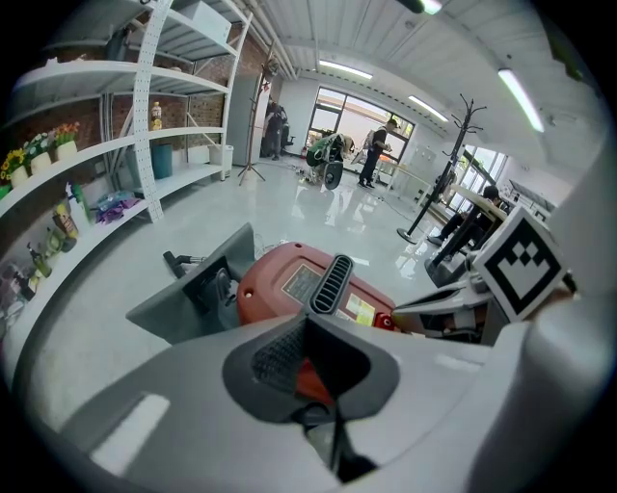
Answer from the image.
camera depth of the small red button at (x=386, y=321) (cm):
18
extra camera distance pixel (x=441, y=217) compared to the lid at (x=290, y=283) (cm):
303
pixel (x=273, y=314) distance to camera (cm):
16
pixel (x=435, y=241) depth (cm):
165
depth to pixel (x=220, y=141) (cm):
188
